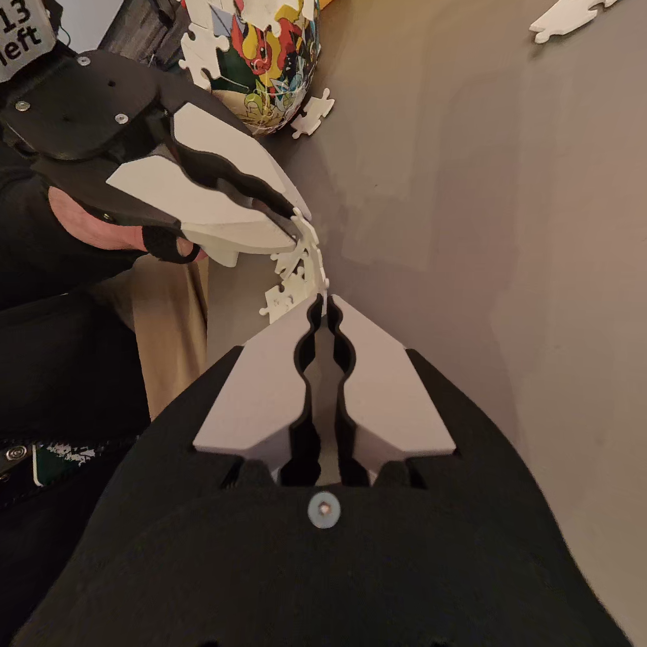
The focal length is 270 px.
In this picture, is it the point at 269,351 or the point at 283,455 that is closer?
the point at 283,455

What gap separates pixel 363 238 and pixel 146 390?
24.4 centimetres

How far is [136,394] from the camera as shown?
0.839 feet

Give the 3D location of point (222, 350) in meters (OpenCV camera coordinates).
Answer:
(-0.082, 0.022, 0.222)

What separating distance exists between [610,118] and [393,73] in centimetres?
12.5

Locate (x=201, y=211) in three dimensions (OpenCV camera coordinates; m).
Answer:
(-0.060, -0.055, 0.133)

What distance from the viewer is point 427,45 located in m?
0.166

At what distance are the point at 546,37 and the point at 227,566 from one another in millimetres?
222

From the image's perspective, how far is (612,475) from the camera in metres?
0.093

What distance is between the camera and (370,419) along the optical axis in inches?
2.78

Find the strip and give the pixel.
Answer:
[309,259]

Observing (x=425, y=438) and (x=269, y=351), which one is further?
(x=269, y=351)

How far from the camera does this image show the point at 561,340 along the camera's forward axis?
10.7cm

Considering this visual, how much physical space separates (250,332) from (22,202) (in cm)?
18.7

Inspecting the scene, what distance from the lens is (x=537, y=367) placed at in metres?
0.110

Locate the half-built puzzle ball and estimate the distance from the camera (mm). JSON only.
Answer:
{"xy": [276, 66], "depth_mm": 162}

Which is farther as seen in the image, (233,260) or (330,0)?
(330,0)

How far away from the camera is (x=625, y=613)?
0.086 m

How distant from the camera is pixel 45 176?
0.419 ft
